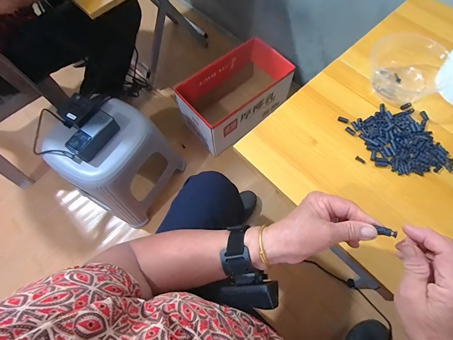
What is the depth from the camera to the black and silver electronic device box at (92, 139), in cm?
69.0
